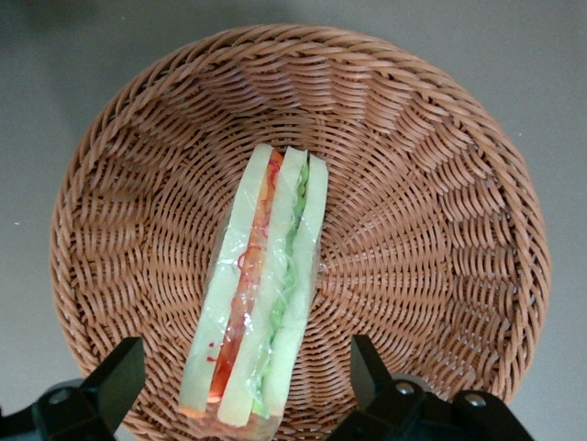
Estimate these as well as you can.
Is pixel (531, 248) further away from the camera than the round reddish-brown wicker basket at (440, 184)? Answer: No
Is pixel (500, 412) further away from the camera than pixel (543, 123)? Answer: No
How distant is the round reddish-brown wicker basket at (440, 184) from pixel (543, 123)? Answer: ~0.083 meters
Find the depth of pixel (221, 16). Answer: ~0.238 meters
How far does the camera sit from pixel (127, 208)? Answer: ~0.241 meters
